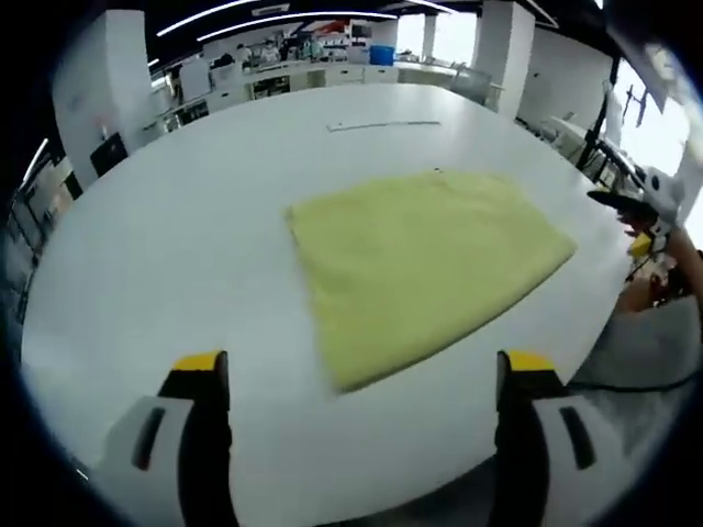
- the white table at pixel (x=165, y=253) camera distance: 239 mm
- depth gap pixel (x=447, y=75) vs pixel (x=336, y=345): 1993 mm
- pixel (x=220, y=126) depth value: 559 mm
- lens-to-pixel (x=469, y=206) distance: 285 mm
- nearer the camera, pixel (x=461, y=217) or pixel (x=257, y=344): Pixel (x=257, y=344)
